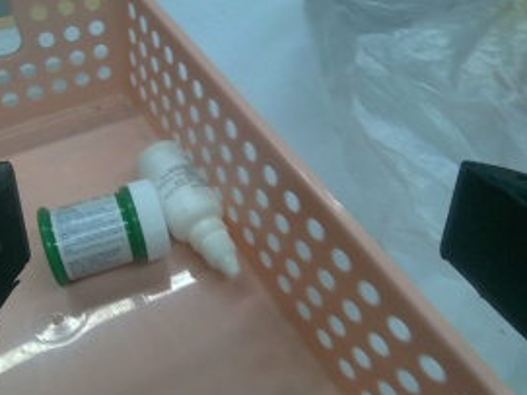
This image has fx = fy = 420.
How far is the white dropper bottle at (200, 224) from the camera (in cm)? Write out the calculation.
True size ≈ 8.0 cm
Edges: (158, 142), (227, 276)
Apparent size = √((227 - 158)² + (276 - 142)²) = 151 px
Distance from the camera = focal length · true size / apparent size = 420 · 8.0 / 151 = 22.3 cm
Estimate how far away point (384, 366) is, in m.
0.156
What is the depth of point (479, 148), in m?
0.291
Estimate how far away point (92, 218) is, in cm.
19.3
